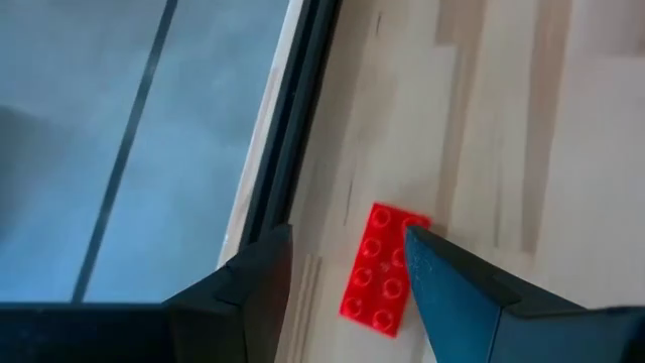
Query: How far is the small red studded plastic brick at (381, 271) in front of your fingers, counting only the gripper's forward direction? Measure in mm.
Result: Around 46 millimeters.
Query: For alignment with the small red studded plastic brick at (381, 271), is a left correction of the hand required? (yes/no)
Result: No.
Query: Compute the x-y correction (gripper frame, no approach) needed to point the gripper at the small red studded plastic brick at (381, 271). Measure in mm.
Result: Right by 19 millimeters / down by 44 millimeters.
